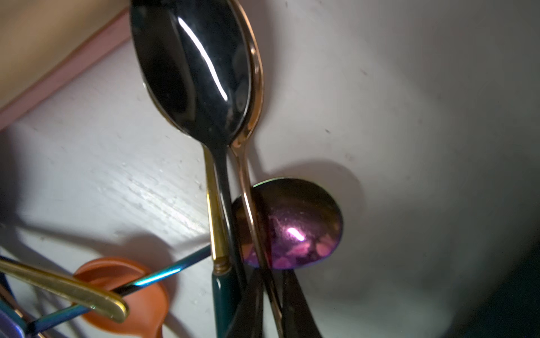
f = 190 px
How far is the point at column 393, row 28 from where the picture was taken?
2.5 inches
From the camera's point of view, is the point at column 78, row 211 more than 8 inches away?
no
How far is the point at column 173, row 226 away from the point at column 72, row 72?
2.5 inches
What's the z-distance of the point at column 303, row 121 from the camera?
2.8 inches
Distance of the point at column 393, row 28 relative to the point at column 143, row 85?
3.5 inches
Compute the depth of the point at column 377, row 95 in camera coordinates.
2.7 inches
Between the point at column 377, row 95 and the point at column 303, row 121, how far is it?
1.1 inches
